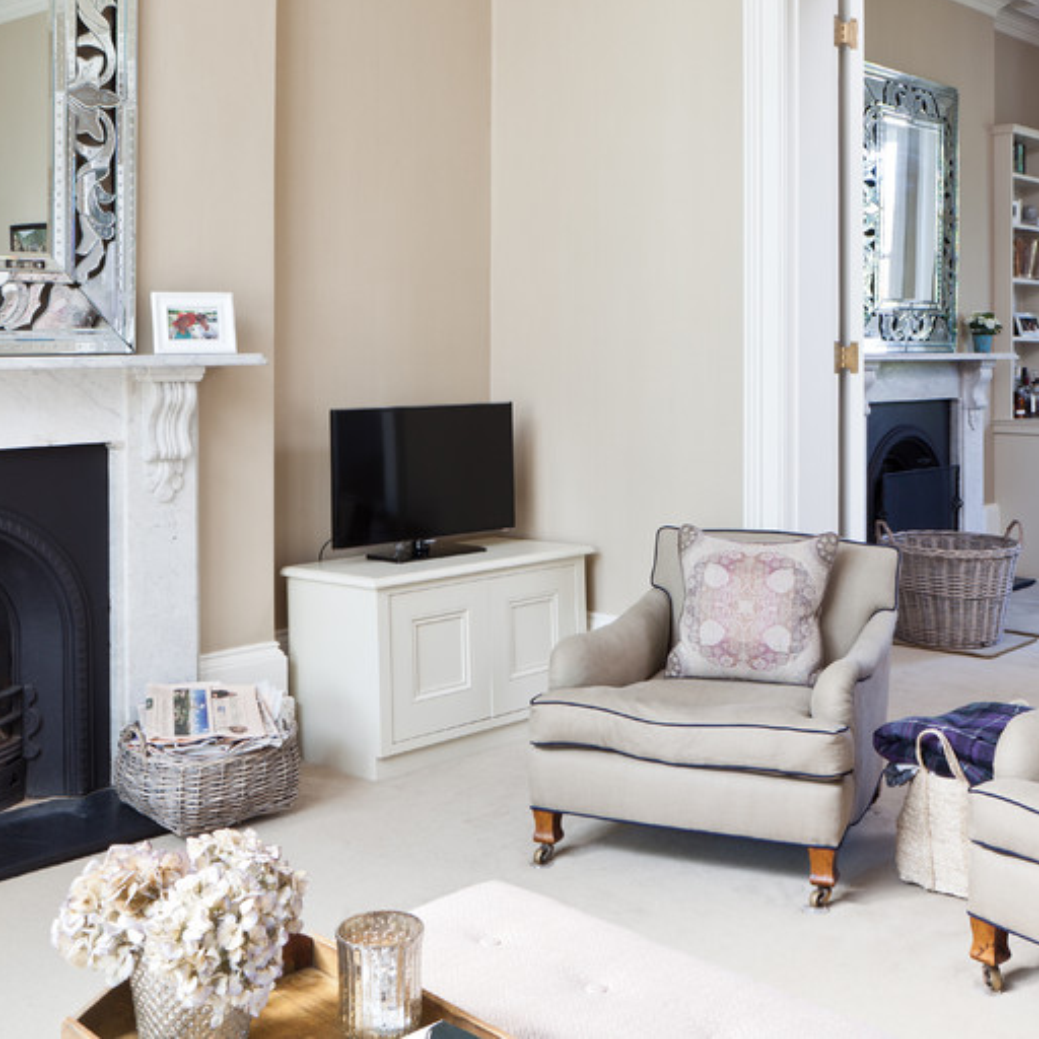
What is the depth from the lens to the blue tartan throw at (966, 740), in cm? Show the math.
Edges: (873, 745), (1029, 706)
Physical span parallel to the image plane ≈ 38.6 cm
Apparent span = √((1029 - 873)² + (745 - 706)²) = 161 px
Focal length ≈ 1340 px
Distance = focal length × physical span / apparent span = 1340 × 38.6 / 161 = 321.3 cm
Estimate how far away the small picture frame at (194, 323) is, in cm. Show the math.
Edges: (151, 323), (234, 323)
Physical span parallel to the image plane ≈ 23.8 cm
Apparent span = 234 - 151 = 83 px
Distance = focal length × physical span / apparent span = 1340 × 23.8 / 83 = 384.2 cm
